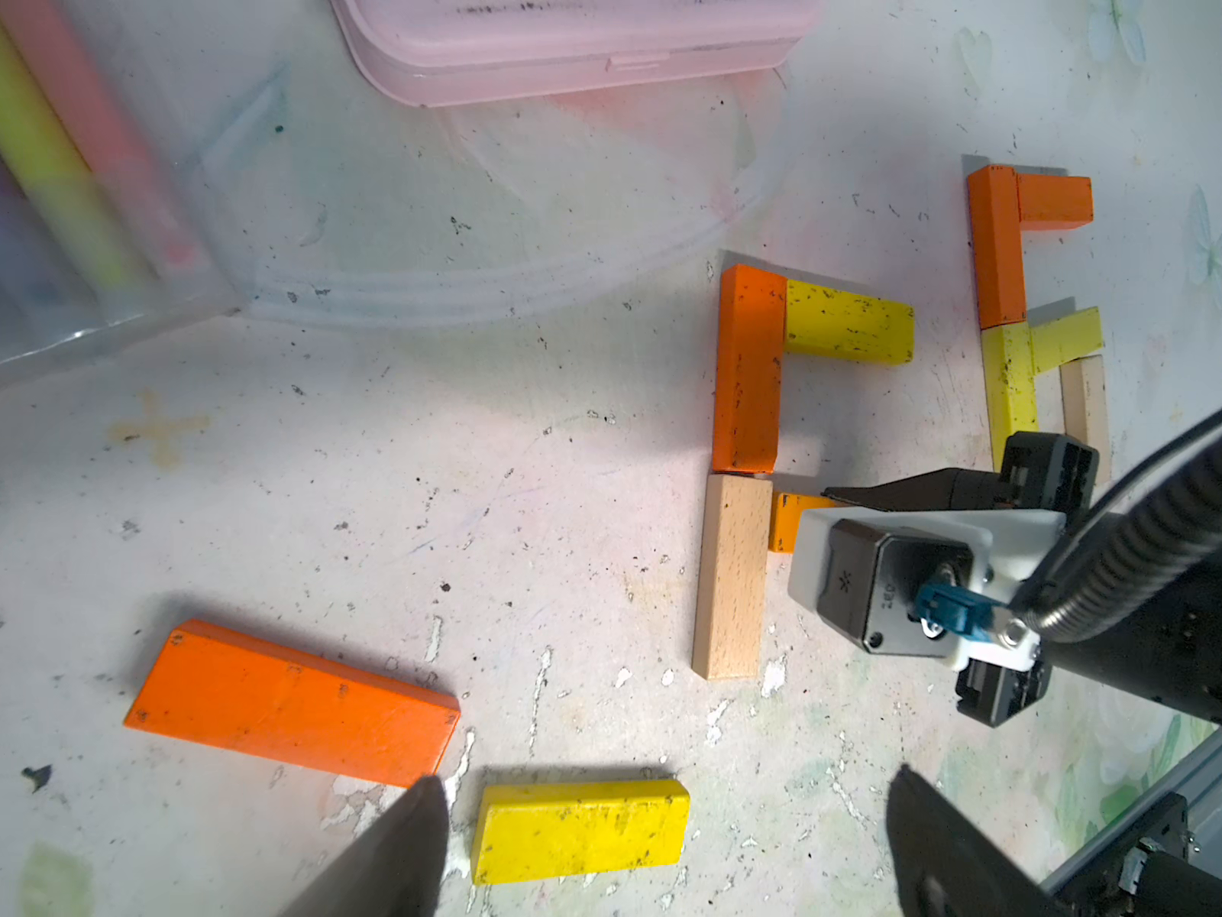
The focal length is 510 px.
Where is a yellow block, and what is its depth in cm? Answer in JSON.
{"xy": [553, 829], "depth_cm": 20.6}
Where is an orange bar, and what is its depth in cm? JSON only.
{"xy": [990, 183], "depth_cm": 31.2}
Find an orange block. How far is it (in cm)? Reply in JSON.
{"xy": [232, 692], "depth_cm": 15.8}
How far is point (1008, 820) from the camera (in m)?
0.370
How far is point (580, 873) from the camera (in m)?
0.213
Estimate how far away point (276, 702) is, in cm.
16.4
